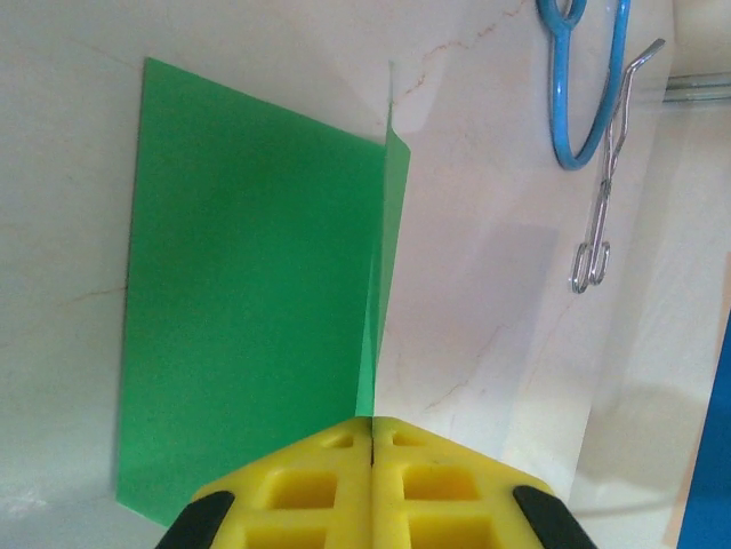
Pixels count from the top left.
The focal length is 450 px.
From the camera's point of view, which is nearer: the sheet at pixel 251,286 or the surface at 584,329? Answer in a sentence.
Of the sheet at pixel 251,286 and the surface at 584,329, the shallower in depth is the sheet at pixel 251,286.

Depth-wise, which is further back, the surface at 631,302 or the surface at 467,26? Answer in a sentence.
Of the surface at 631,302 and the surface at 467,26, the one sitting further away is the surface at 631,302.

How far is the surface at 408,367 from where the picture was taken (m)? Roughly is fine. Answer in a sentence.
The surface at 408,367 lies at roughly 0.20 meters from the camera.

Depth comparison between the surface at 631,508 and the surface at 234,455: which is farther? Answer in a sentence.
Checking the surface at 631,508 against the surface at 234,455, the farther from the camera turns out to be the surface at 631,508.

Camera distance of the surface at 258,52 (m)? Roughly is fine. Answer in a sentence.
The camera is separated from the surface at 258,52 by 0.11 meters.

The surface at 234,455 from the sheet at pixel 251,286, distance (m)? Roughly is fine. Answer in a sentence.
From the surface at 234,455 to the sheet at pixel 251,286 it is 0.05 meters.

